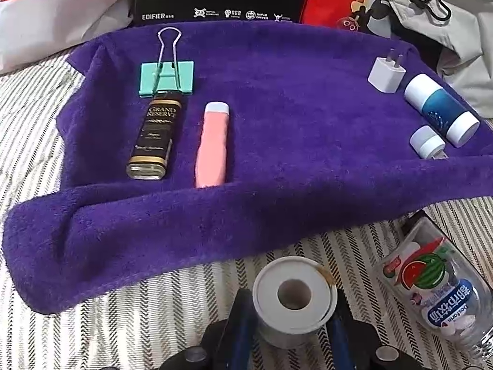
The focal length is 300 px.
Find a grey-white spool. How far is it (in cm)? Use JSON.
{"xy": [294, 298], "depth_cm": 10.7}
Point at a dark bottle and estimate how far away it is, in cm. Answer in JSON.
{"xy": [154, 137], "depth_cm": 15.6}
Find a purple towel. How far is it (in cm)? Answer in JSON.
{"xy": [275, 186], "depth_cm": 12.4}
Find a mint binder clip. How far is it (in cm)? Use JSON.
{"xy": [166, 77], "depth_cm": 18.9}
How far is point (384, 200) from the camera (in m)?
0.159
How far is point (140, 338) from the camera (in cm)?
11.0
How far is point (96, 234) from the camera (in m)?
0.097
